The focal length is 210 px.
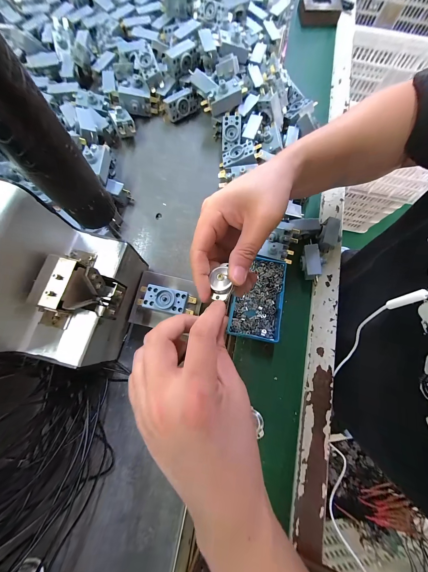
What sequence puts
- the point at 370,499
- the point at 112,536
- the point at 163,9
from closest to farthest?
the point at 112,536, the point at 163,9, the point at 370,499

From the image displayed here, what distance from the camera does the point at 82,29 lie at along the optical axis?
0.363m

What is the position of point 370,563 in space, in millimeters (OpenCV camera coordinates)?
(402, 711, 546)

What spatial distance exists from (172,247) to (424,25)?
138.0 cm

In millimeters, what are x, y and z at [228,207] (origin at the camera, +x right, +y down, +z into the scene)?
(12, -64, 175)

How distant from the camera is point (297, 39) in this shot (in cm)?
45.2

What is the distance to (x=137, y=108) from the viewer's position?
0.328 meters

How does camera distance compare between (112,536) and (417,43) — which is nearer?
(112,536)

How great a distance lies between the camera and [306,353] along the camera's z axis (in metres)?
0.298

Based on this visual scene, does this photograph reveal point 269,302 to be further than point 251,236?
Yes

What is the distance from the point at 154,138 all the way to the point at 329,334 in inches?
15.79

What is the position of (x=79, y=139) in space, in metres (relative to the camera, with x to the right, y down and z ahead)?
(-0.183, -0.199, 0.289)

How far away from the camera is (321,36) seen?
1.493 feet

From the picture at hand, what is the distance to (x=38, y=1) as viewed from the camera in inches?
14.69

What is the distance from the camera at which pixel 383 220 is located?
93.8 centimetres

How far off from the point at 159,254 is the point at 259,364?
0.681ft

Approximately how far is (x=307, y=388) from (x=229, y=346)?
0.116 meters

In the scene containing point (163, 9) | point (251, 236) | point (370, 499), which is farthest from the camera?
point (370, 499)

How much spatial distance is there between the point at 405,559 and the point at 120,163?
1.121 metres

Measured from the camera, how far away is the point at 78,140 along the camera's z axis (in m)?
0.291

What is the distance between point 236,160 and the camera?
0.302 m

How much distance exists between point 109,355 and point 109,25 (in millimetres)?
535

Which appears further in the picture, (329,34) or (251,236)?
(329,34)
